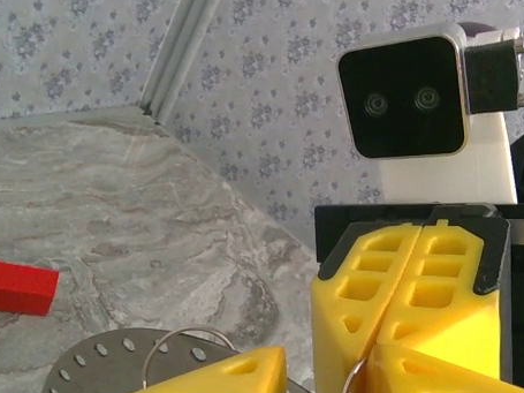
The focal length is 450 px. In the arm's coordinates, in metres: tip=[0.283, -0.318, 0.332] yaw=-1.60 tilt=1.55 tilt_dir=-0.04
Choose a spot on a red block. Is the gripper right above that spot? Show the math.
Red block: pixel (2, 286)
Spot straight below the gripper: below the image
Error right in the image: about -0.157 m
Error up in the image: about 0.228 m
Image right, in the arm's axes = (cos(yaw), sin(yaw)) = (cos(-1.60), sin(-1.60)) = (-0.029, -1.000)
Image up, in the arm's axes = (-sin(yaw), cos(yaw)) = (1.000, -0.029)
Move = error right * image right + error up * image up = -0.157 * (-0.029, -1.000) + 0.228 * (1.000, -0.029) = (0.233, 0.150) m
Target = tip + move = (0.283, -0.318) + (0.233, 0.150) = (0.516, -0.168) m
Distance to move = sqrt(0.233^2 + 0.150^2) = 0.277 m
Lined up (within 0.02 m)? 0.277 >= 0.02, so no
